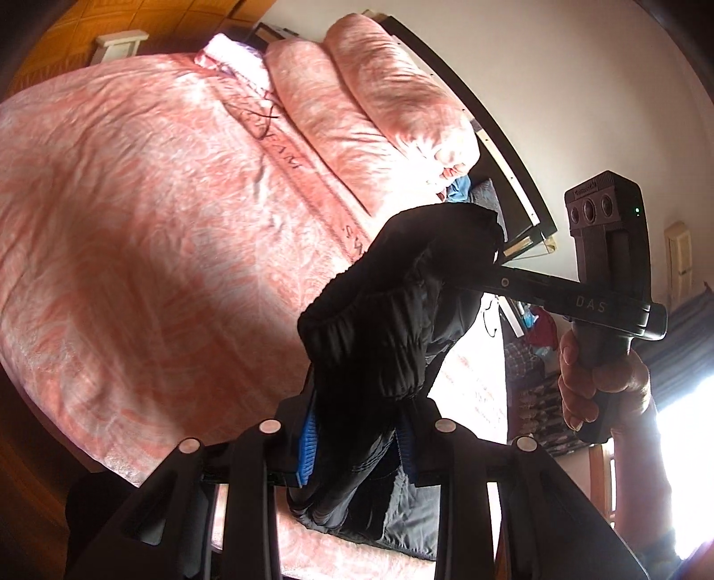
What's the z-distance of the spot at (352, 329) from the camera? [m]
I'd estimate 0.089 meters.

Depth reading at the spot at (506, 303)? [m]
The spot at (506, 303) sits about 1.766 meters away.

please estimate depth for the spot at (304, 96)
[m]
Maybe 0.550 meters.

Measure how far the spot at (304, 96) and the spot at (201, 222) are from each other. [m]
approx 0.481 meters

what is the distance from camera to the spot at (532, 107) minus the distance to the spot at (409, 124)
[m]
It's 0.638 meters deeper.

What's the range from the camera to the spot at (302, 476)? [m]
Its depth is about 0.067 meters.

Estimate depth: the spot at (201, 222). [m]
Roughly 0.330 meters from the viewpoint.

